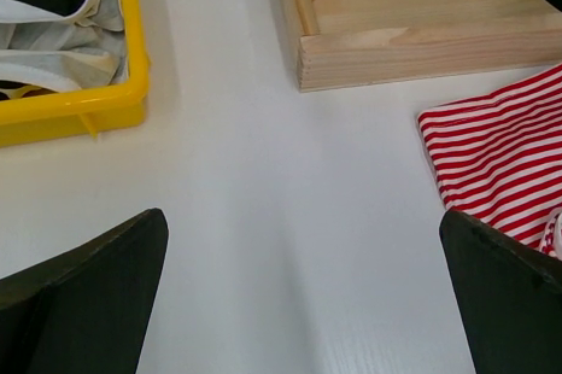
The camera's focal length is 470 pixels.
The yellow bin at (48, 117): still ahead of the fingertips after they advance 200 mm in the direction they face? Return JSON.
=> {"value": false}
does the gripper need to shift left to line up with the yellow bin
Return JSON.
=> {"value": true}
